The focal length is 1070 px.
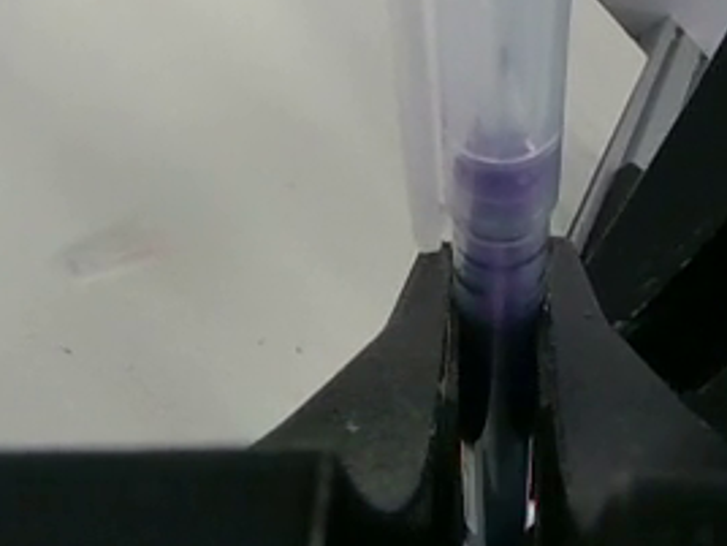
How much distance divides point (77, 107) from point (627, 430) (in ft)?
1.274

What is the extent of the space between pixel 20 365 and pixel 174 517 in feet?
1.194

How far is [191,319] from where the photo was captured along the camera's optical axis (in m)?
0.431

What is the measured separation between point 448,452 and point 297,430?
0.044 feet

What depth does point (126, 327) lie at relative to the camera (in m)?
0.413

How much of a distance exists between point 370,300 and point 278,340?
2.23 inches

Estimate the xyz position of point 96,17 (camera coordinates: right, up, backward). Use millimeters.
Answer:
(-113, 109, -463)

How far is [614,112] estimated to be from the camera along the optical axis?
0.703 m

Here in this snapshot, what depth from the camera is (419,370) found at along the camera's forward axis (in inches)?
3.91

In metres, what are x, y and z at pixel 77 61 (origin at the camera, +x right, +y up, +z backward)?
(-0.116, 0.087, -0.447)

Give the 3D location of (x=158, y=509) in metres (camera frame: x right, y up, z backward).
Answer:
(-0.006, -0.007, -0.037)

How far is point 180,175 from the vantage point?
17.96 inches

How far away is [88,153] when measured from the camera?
0.432m

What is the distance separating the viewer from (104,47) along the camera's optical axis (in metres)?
0.459

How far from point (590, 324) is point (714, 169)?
0.063 m

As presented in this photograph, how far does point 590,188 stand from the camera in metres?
0.645

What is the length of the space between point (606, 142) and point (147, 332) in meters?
0.369

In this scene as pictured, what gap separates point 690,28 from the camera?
806 millimetres
